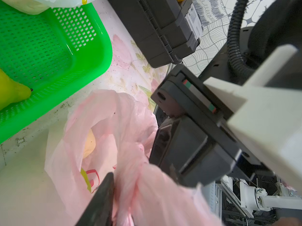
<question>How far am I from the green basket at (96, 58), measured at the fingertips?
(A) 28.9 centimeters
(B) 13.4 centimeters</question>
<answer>(A)</answer>
